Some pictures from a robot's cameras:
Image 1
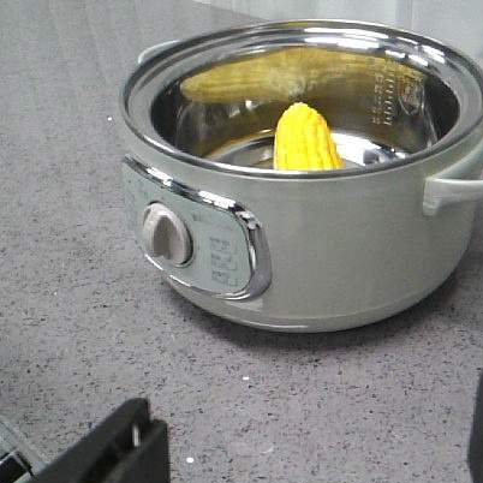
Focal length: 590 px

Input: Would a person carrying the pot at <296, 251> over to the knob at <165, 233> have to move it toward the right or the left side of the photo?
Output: left
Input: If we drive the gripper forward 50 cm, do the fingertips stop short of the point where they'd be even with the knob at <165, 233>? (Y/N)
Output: N
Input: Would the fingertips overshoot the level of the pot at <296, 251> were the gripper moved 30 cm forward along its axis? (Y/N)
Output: Y
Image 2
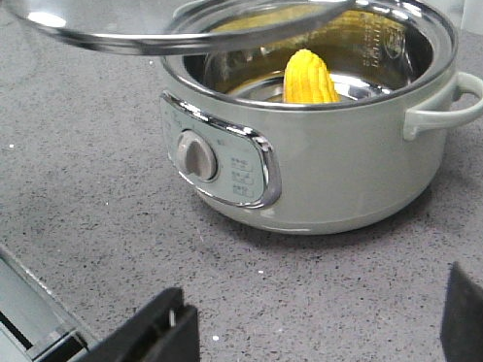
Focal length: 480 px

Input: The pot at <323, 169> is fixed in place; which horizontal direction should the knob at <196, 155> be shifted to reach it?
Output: right
